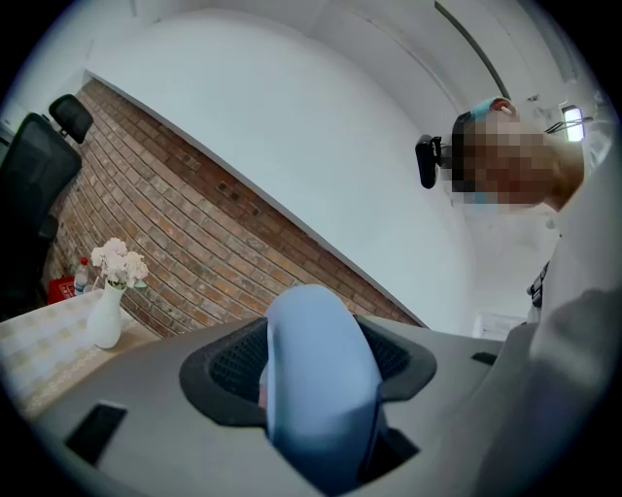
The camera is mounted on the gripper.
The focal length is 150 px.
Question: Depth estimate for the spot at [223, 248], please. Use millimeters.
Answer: Roughly 621 mm.

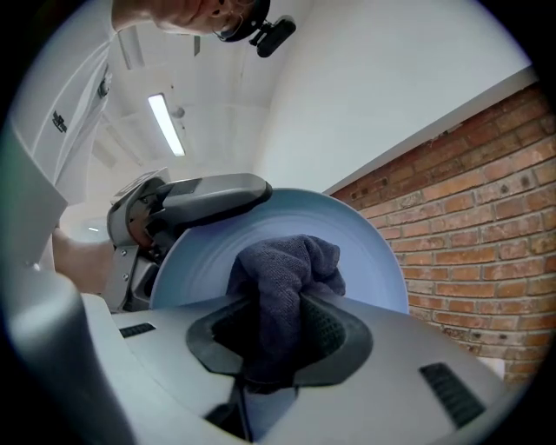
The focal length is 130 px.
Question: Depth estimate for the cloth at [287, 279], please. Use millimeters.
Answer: Roughly 90 mm.

